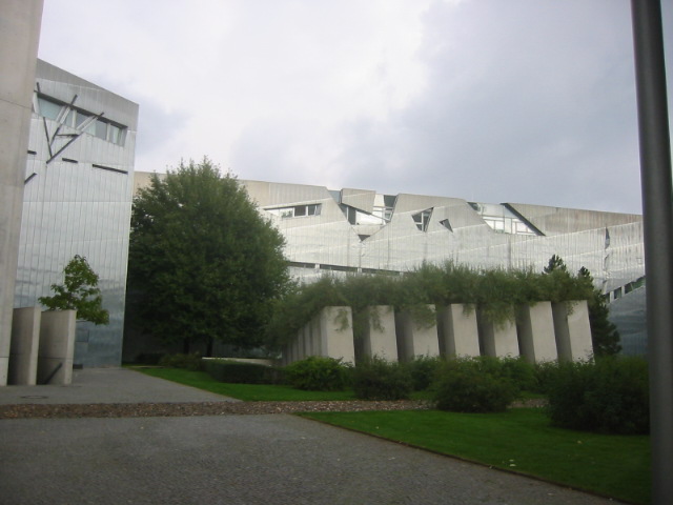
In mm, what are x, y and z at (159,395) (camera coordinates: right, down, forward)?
(-4533, 3645, 16297)

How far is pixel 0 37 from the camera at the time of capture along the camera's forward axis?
1914cm

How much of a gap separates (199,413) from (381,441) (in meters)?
4.45

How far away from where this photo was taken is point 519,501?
6031 millimetres

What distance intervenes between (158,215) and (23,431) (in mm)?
28986

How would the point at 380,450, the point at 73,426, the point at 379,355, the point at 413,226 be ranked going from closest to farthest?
1. the point at 380,450
2. the point at 73,426
3. the point at 379,355
4. the point at 413,226

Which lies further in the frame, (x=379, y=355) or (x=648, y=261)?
(x=379, y=355)

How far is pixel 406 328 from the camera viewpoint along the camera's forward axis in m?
23.6

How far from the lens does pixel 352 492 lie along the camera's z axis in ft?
20.2

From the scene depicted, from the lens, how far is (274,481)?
6512 millimetres

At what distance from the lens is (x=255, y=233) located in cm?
3647

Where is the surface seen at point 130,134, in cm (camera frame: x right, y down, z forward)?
(-1156, -665, 3581)

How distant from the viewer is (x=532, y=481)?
6875mm

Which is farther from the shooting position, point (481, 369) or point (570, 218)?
point (570, 218)

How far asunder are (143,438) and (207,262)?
88.7 ft

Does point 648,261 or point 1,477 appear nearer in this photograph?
point 648,261

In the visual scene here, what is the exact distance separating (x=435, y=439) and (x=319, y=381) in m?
9.65

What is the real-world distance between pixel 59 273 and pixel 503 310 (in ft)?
69.6

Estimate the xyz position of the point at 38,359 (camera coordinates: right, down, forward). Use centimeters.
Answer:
(-1045, 374, 2233)

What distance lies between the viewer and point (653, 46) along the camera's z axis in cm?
516

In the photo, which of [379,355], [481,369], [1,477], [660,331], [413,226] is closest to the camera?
[660,331]

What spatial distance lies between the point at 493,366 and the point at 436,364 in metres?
3.42

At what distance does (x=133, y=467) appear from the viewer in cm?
698
